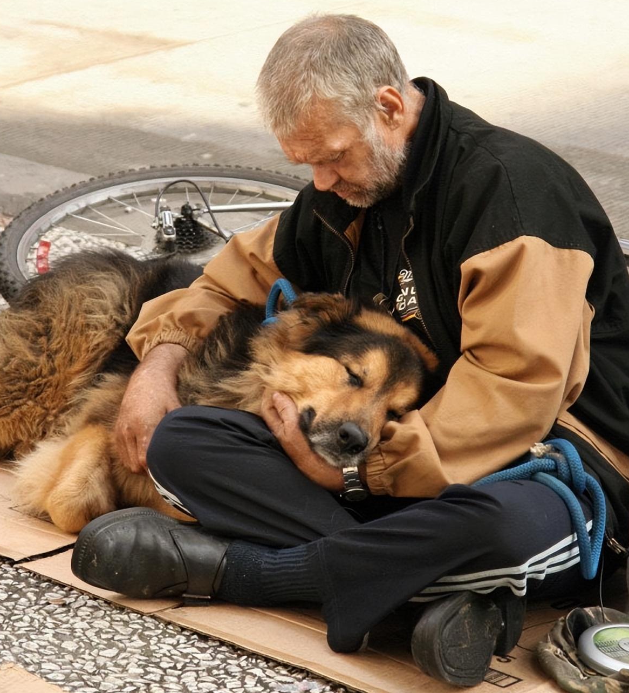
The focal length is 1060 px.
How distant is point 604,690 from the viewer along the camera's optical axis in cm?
261

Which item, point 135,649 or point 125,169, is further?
point 125,169

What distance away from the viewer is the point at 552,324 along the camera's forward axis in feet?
9.38

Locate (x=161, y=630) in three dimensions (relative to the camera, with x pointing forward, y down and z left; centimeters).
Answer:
(288, 77, 42)

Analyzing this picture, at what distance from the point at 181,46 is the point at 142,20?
43.8 inches

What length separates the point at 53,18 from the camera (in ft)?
38.9

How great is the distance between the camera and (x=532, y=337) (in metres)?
2.83

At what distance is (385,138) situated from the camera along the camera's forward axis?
10.4 feet

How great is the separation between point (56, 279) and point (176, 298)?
761mm

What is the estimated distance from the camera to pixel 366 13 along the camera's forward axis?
1151 cm

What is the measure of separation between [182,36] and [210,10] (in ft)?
3.83

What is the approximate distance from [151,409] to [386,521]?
1.08 metres

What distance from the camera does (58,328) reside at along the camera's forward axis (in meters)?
4.28

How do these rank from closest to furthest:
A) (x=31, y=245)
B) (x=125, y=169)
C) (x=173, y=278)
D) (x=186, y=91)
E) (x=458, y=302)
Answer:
(x=458, y=302) < (x=173, y=278) < (x=31, y=245) < (x=125, y=169) < (x=186, y=91)

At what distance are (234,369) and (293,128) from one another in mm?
892

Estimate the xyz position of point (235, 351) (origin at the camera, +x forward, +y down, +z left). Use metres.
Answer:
(3.67, 0.02, 0.27)

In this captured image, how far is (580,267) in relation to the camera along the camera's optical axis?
2.92m

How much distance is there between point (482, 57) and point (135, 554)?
8.35 m

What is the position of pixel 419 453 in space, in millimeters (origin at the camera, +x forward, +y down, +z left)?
(2876, 291, -286)

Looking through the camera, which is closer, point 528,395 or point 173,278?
point 528,395

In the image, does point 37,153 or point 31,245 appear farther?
point 37,153

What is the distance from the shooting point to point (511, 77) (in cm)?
970

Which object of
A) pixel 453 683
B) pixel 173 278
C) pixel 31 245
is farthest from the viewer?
pixel 31 245
